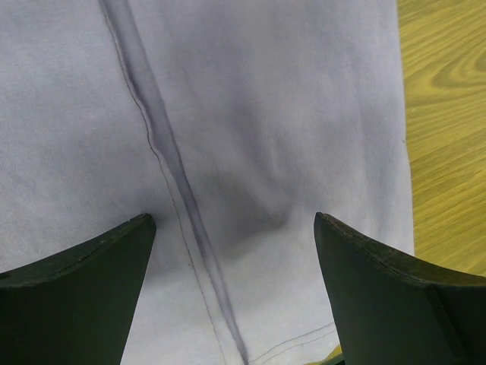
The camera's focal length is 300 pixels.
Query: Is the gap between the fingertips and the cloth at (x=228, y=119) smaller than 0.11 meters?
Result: Yes.
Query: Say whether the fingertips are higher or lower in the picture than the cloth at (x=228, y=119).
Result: Lower.
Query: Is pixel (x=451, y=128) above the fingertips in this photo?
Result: Yes.
